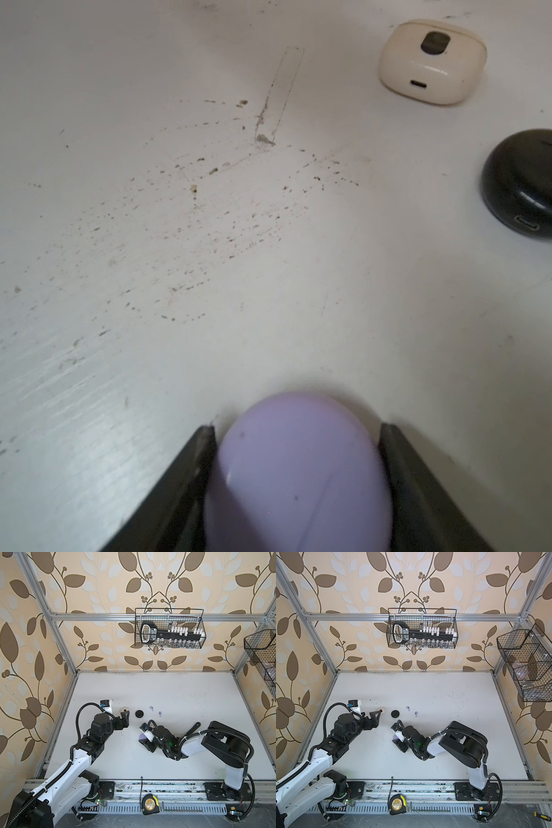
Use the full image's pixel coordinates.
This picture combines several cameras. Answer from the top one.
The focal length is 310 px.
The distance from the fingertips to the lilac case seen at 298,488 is 0.016 m.
